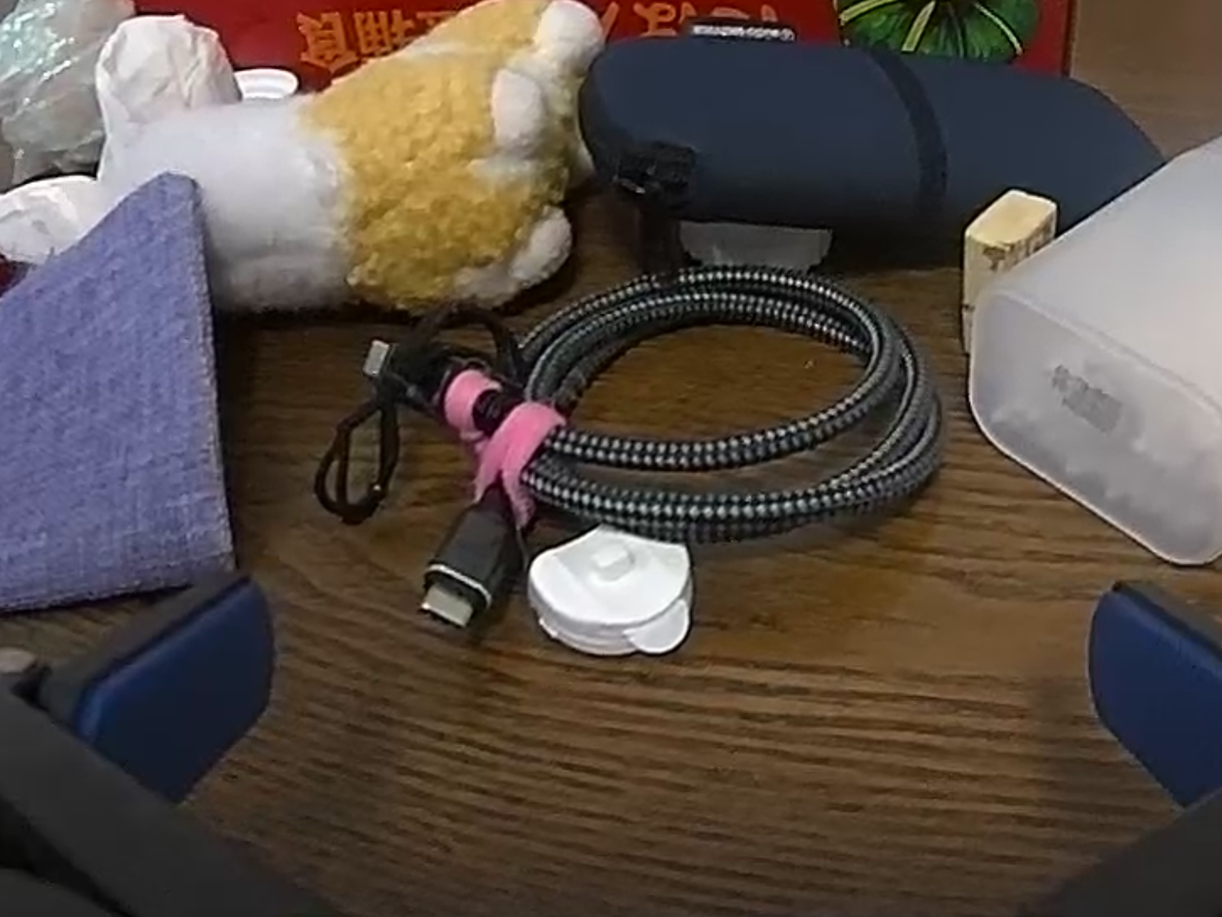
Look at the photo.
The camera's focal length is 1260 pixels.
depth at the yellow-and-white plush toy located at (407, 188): 27.0 cm
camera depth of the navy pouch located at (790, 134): 27.5 cm
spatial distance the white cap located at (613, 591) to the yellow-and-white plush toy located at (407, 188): 10.6 cm
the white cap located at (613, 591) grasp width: 2.8 cm
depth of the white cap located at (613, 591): 21.3 cm
